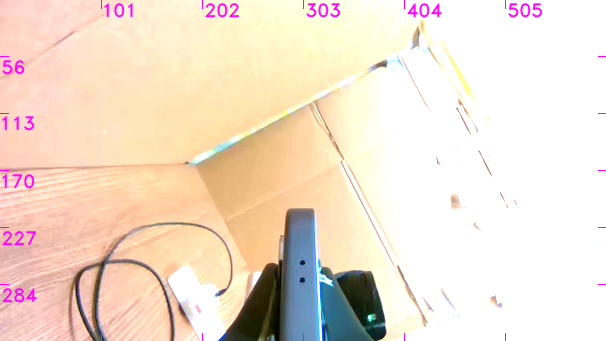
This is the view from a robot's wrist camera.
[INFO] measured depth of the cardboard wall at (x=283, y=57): 55.9 centimetres
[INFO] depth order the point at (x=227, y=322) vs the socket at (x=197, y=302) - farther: the point at (x=227, y=322)
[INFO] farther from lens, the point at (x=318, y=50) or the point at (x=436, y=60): the point at (x=436, y=60)
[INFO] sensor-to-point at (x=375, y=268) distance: 99.8 centimetres
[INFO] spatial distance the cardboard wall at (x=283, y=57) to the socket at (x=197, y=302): 50.6 centimetres
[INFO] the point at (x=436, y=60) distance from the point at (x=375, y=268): 69.1 centimetres
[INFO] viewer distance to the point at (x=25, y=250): 39.6 centimetres
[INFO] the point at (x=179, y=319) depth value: 59.8 centimetres
